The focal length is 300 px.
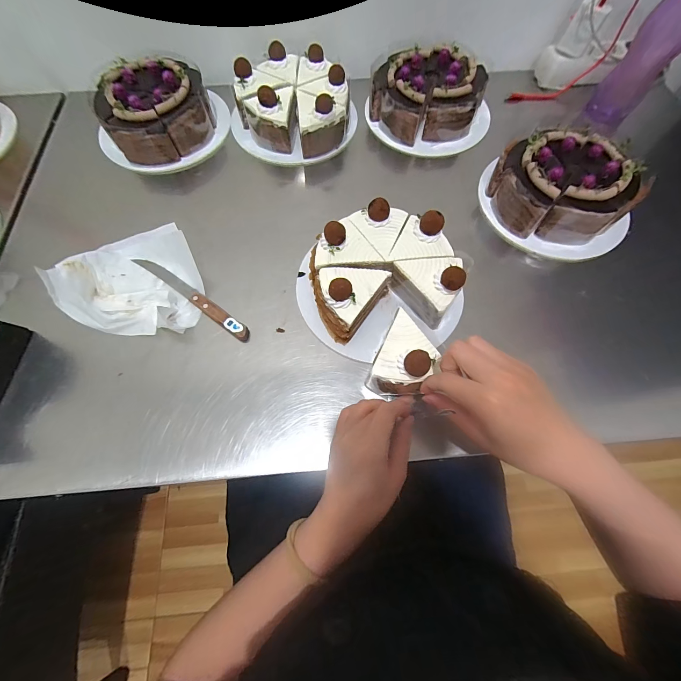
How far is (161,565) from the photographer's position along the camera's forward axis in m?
0.878

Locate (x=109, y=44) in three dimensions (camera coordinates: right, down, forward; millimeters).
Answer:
(-438, -560, 568)

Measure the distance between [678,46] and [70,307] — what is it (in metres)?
0.856

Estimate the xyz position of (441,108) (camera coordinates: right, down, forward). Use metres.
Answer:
(0.150, -0.343, 0.443)

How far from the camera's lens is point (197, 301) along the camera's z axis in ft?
1.234

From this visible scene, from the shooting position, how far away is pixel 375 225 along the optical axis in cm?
36.4

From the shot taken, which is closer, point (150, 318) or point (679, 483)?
point (150, 318)

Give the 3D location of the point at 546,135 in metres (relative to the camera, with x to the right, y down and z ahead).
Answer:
(0.278, -0.277, 0.405)

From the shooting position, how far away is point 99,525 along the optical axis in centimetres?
74.1

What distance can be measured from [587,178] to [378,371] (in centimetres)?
36.1

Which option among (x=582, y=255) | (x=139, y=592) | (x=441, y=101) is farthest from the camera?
(x=139, y=592)

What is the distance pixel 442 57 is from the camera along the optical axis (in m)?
0.469

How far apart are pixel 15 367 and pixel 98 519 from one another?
604mm

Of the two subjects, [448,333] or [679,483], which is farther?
[679,483]

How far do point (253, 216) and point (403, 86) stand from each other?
29.3 cm

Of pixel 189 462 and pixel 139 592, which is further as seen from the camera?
pixel 139 592

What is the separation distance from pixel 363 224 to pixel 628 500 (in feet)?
1.163

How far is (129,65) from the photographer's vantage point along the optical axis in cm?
44.8

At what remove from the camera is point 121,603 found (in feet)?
2.675

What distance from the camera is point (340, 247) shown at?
34.7 cm

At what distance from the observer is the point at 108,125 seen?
41.7cm

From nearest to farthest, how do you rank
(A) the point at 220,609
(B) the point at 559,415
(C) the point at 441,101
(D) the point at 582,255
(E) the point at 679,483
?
(B) the point at 559,415, (A) the point at 220,609, (D) the point at 582,255, (C) the point at 441,101, (E) the point at 679,483

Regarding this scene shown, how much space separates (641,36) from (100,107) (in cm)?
77.2
